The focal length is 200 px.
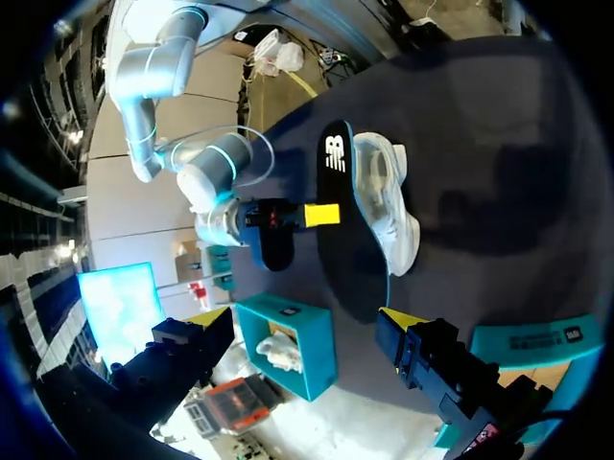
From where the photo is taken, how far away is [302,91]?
1.522 meters

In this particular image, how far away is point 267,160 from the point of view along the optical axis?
711 millimetres

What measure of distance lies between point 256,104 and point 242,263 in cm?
205.7

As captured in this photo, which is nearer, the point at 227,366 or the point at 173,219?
the point at 173,219

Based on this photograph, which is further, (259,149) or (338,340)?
(259,149)

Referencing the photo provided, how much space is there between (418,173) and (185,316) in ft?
8.657

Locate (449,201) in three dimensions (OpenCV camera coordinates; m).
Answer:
(0.280, -0.064, 0.320)

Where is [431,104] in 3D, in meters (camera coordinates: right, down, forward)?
(0.265, -0.274, 0.302)

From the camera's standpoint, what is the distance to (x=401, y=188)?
390 millimetres

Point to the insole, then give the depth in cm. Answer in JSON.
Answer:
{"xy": [341, 231], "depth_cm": 23.2}

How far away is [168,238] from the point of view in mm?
1818

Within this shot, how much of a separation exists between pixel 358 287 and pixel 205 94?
272.3cm

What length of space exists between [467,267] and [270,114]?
218.3 centimetres

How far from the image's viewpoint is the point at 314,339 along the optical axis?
0.510 m

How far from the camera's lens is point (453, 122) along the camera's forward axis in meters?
0.279

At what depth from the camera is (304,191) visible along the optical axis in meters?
0.595

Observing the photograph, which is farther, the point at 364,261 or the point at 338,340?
the point at 338,340

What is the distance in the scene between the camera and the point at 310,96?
4.812 feet
